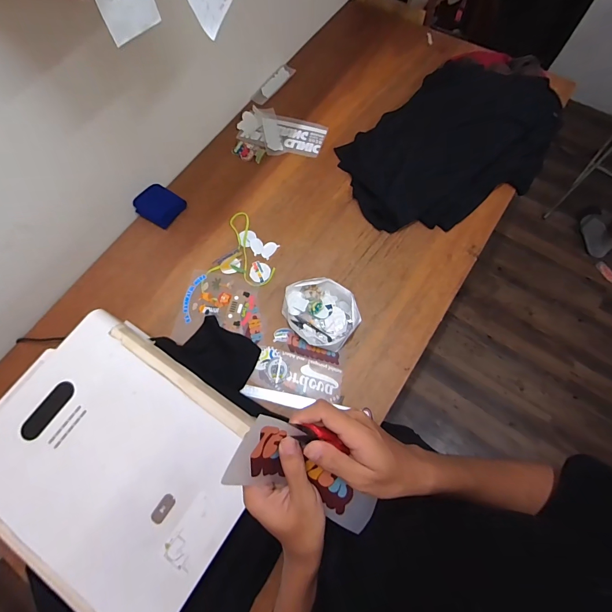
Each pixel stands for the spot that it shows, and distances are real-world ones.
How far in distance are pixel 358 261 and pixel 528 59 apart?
87.0cm

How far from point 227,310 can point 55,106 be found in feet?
1.98

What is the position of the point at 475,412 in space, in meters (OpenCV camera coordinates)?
(0.796, 0.500, 1.555)

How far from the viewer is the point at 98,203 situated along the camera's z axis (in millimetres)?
926

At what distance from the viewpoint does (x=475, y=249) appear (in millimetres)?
926

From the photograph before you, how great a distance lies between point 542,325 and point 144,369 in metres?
1.81

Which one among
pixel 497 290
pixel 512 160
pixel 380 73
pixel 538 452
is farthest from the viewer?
pixel 497 290

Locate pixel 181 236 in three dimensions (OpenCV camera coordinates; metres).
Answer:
(-0.371, -0.207, 0.991)

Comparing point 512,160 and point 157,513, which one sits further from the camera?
point 512,160

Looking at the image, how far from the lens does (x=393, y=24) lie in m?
1.27

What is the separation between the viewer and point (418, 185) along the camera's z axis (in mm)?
954

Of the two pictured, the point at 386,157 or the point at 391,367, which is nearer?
the point at 391,367

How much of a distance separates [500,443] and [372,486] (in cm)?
153.0

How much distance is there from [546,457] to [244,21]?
2.05 metres

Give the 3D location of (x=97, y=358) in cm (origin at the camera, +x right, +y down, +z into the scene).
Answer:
(-42.6, 10.8, 67.7)

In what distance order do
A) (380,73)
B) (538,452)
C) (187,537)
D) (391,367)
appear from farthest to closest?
(538,452) → (380,73) → (391,367) → (187,537)

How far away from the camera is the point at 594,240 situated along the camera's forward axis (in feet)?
5.89

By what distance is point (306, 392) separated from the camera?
0.81m

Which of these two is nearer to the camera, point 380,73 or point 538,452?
point 380,73

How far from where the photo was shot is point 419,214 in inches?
37.24

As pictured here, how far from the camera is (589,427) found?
150.0 centimetres

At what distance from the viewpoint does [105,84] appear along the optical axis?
2.602ft

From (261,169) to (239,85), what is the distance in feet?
1.02
